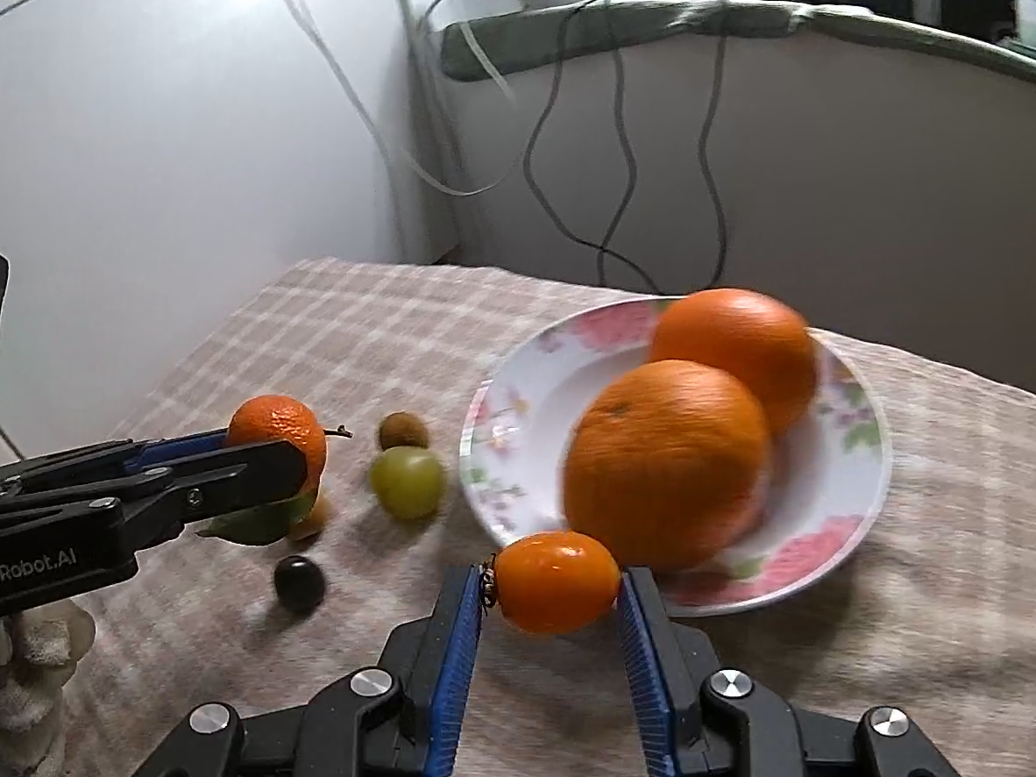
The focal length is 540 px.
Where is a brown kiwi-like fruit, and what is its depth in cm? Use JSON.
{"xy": [402, 429], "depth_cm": 25.6}
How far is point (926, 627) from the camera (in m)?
0.160
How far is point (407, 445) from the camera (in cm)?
25.6
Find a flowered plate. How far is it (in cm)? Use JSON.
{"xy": [541, 389], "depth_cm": 25.6}
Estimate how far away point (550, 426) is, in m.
0.248
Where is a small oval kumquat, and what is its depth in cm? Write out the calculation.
Pixel: (557, 581)
Edge pixels: (555, 532), (560, 633)
Size in the image = sqrt((560 - 555)^2 + (633 - 532)^2) = 101 px
True size: about 2.3 cm
Distance = focal length * true size / size in the image = 540 * 2.3 / 101 = 12.3 cm
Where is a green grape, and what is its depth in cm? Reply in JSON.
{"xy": [408, 482], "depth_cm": 22.9}
